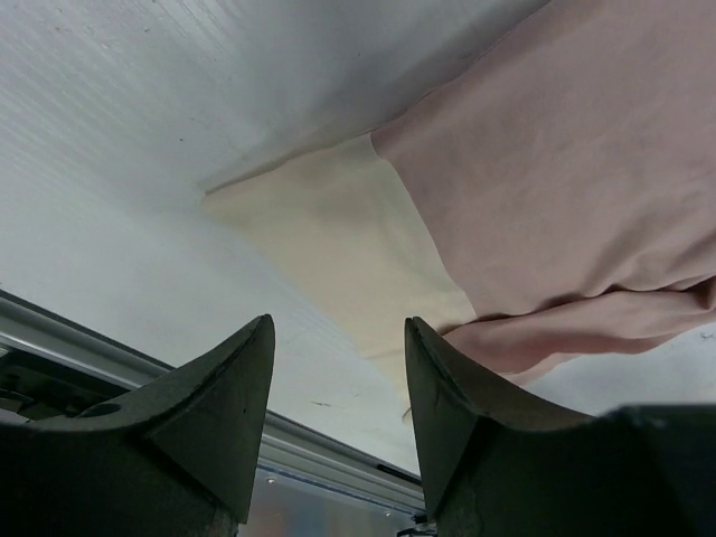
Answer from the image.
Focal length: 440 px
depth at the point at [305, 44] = 130 millimetres
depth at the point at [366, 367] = 290 millimetres
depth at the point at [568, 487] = 42 millimetres
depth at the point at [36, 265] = 202 millimetres
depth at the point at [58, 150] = 156 millimetres
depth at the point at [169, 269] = 207 millimetres
